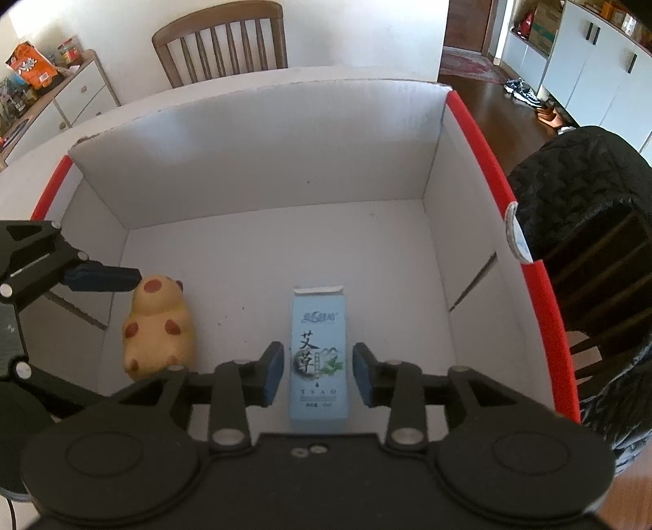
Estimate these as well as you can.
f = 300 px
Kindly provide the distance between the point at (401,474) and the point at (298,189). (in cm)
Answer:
approx. 20.9cm
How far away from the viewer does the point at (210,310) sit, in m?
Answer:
approx. 0.208m
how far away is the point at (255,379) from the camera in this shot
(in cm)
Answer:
approx. 9.8cm
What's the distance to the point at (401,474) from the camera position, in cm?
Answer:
approx. 4.5cm
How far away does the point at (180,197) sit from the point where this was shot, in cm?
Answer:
approx. 22.0cm
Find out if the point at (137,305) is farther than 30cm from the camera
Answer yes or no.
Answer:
no
